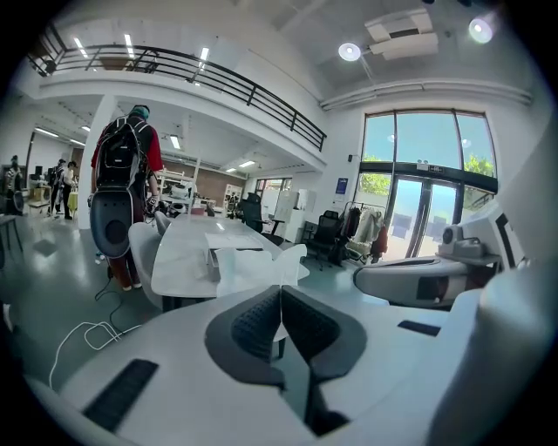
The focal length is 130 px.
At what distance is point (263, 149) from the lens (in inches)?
146.10

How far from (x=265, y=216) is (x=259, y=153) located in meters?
2.661

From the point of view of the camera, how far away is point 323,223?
9.347ft

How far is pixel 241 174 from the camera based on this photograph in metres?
5.638

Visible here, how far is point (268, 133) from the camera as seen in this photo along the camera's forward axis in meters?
2.542

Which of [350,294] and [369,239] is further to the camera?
[369,239]

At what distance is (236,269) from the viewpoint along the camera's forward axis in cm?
12.3

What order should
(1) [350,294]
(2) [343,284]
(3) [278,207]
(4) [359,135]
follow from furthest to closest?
1. (3) [278,207]
2. (4) [359,135]
3. (2) [343,284]
4. (1) [350,294]

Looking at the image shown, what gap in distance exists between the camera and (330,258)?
286.7 centimetres

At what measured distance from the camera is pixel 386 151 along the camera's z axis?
2.632 m

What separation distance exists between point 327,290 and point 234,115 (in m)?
3.455

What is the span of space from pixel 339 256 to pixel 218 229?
8.666 feet

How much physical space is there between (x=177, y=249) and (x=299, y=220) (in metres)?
3.506

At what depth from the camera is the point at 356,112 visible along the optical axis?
2.996 m

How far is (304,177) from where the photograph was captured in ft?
14.440

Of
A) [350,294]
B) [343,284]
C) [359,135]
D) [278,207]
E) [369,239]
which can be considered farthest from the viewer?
[278,207]

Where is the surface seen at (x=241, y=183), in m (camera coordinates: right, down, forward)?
(-1.788, -1.843, 5.920)

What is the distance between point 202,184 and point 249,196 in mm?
4203

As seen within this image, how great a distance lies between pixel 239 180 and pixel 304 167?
3.144 metres

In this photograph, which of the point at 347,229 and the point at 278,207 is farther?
the point at 278,207

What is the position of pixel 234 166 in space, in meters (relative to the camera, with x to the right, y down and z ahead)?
(-1.781, -2.252, 4.932)

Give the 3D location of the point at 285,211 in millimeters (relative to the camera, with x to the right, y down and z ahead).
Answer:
(217, -377, 4401)

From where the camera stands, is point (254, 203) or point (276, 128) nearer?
point (254, 203)
